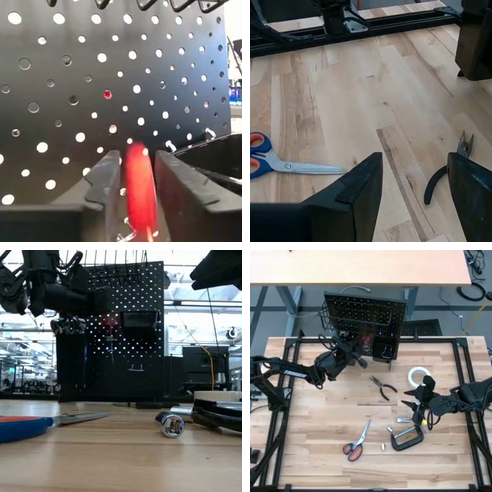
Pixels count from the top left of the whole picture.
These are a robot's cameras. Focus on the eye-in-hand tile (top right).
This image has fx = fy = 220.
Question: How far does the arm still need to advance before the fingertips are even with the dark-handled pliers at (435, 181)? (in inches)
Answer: The approach-axis offset between the TCP and the dark-handled pliers at (435, 181) is 7 inches.

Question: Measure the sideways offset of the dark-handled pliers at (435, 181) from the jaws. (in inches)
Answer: The sideways correction needed to align the end effector with the dark-handled pliers at (435, 181) is 2 inches right.

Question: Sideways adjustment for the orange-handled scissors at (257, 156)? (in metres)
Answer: The sideways correction needed to align the end effector with the orange-handled scissors at (257, 156) is 0.23 metres left.

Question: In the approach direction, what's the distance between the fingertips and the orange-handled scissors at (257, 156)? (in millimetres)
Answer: The remaining forward travel before the fingers are even with the orange-handled scissors at (257, 156) is 206 millimetres.

